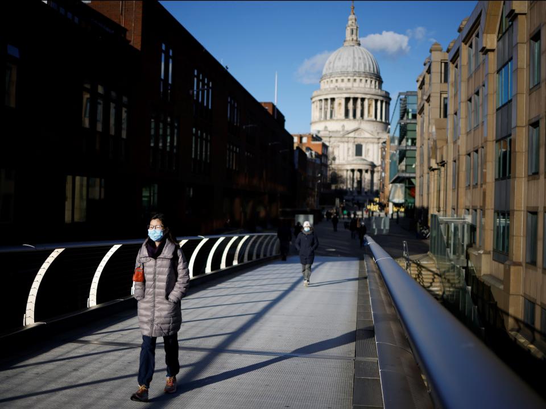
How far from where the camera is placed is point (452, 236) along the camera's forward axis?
24734mm

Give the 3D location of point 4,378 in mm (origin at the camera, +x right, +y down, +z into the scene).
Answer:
(-2673, 1732, 5625)

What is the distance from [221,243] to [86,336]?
9019 millimetres

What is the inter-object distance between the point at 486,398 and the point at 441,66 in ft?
145

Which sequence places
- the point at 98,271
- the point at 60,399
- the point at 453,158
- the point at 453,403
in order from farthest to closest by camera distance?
the point at 453,158 > the point at 98,271 > the point at 60,399 > the point at 453,403

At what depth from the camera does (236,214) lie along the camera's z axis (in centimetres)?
4447

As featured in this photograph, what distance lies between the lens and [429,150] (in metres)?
45.7

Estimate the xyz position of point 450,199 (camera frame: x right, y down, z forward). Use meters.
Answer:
(10.54, -0.32, 33.56)

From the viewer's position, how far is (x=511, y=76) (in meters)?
20.1

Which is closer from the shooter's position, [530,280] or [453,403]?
[453,403]

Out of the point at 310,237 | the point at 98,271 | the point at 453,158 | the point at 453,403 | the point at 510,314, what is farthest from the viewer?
the point at 453,158

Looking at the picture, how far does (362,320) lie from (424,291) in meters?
5.48

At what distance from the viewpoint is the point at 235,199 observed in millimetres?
44531

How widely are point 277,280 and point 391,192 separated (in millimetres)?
61441

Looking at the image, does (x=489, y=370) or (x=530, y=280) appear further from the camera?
(x=530, y=280)

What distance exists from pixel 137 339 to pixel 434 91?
1542 inches

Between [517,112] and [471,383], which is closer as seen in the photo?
[471,383]

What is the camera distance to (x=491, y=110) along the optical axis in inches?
900

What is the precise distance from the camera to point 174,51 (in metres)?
29.2

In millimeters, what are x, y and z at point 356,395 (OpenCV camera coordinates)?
(755, 1729, 5113)

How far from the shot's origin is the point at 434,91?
4256cm

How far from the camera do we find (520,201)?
711 inches

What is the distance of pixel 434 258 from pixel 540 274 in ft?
35.4
